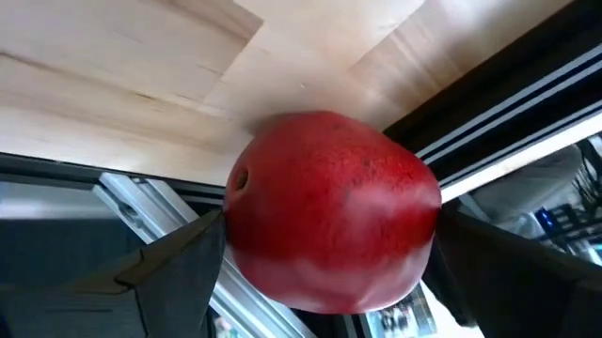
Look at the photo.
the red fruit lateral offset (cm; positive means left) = +0.3
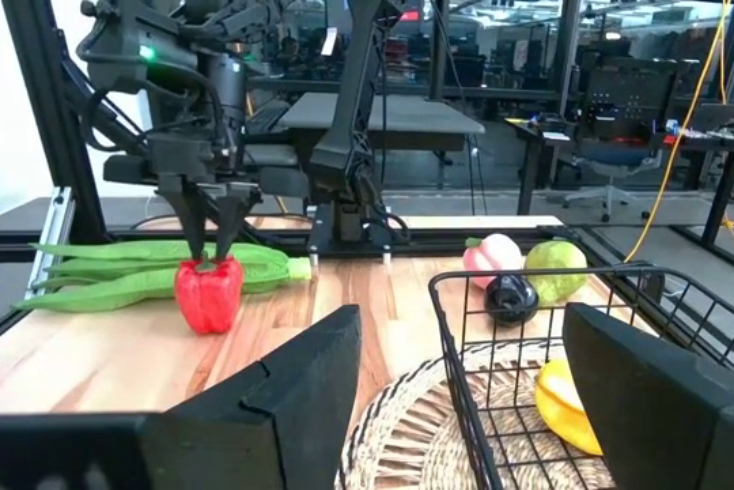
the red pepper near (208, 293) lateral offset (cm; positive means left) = +22.7
